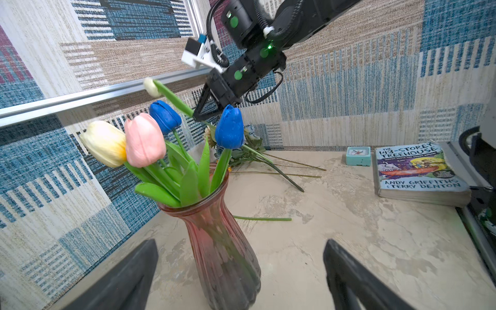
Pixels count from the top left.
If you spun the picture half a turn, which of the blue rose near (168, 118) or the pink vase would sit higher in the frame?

The pink vase

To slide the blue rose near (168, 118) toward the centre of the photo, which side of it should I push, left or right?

Left

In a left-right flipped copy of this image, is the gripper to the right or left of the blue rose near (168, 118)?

Left

